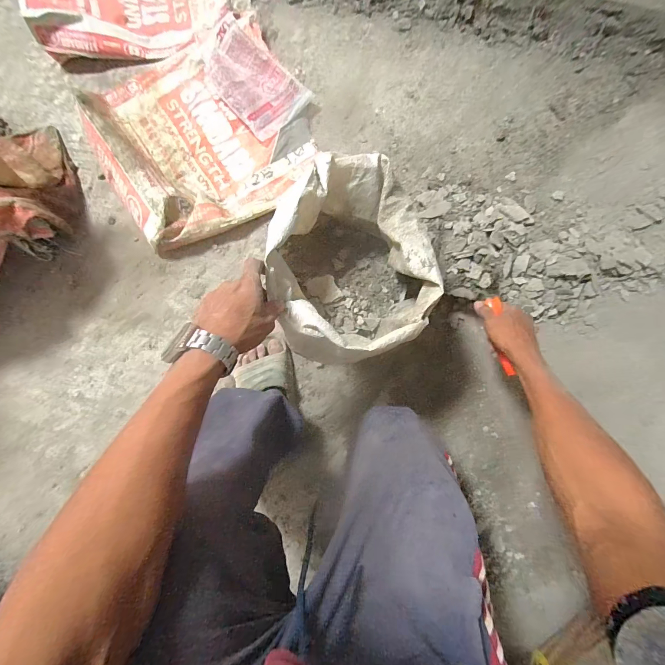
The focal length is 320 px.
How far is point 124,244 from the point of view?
72.6cm

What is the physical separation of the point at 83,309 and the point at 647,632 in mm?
949

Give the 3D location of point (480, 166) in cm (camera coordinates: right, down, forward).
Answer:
(32.7, -36.5, 71.0)

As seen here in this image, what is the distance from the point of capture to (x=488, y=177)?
0.705m

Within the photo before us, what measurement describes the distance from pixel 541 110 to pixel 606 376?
2.111 feet

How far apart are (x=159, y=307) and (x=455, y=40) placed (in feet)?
3.013

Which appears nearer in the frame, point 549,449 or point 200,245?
point 549,449

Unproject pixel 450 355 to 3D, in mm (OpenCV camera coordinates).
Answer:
(244, 48, 665)

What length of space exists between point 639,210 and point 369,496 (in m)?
0.803

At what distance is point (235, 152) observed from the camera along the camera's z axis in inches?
29.16

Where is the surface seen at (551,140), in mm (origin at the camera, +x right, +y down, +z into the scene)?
(481, -421, 706)

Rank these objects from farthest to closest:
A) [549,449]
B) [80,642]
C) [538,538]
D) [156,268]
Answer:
1. [156,268]
2. [538,538]
3. [549,449]
4. [80,642]

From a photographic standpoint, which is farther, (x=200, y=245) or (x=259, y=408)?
(x=200, y=245)

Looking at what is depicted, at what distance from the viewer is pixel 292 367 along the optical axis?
680 millimetres

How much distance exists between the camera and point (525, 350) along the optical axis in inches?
17.88

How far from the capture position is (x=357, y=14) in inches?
29.85

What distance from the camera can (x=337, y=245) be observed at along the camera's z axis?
25.23 inches

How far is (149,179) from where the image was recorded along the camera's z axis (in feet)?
2.163

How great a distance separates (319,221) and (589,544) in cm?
56.8

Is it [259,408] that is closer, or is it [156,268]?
[259,408]

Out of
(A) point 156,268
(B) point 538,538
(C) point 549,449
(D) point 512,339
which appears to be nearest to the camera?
(C) point 549,449

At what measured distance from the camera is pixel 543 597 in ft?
1.965

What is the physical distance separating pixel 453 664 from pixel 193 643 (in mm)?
284
